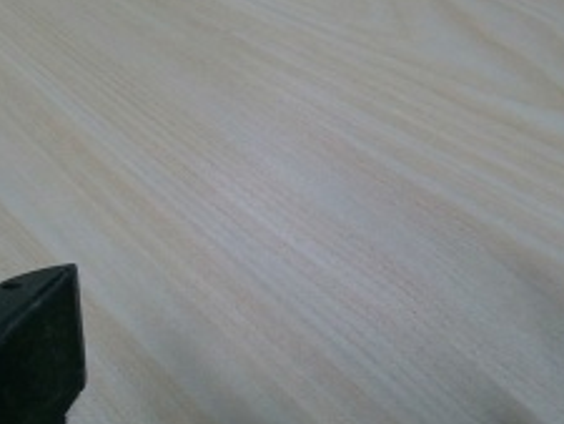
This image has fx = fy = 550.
In the depth comparison of the surface at x=464, y=71 and the surface at x=28, y=357, the closer one is the surface at x=28, y=357.
In the depth comparison of the surface at x=547, y=111 and the surface at x=166, y=324, the closer one is the surface at x=166, y=324.
In the depth comparison of the surface at x=126, y=114 and the surface at x=189, y=229, the closer one is the surface at x=189, y=229.
In this image, the depth of the surface at x=154, y=417 is roughly 12.0 centimeters.
